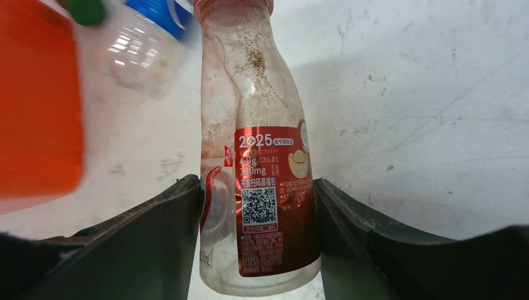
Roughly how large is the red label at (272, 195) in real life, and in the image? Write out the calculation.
Physical span ≈ 5.7 cm
Endpoints: (266, 127), (280, 272)
Apparent span = √((280 - 266)² + (272 - 127)²) = 146 px
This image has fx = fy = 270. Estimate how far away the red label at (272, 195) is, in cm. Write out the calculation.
Distance = focal length × physical span / apparent span = 270 × 5.7 / 146 = 10.5 cm
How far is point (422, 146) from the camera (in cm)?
20.1
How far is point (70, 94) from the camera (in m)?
0.314
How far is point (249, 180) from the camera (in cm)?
10.8
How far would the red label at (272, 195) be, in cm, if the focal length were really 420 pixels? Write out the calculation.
Distance = focal length × physical span / apparent span = 420 × 5.7 / 146 = 16.4 cm
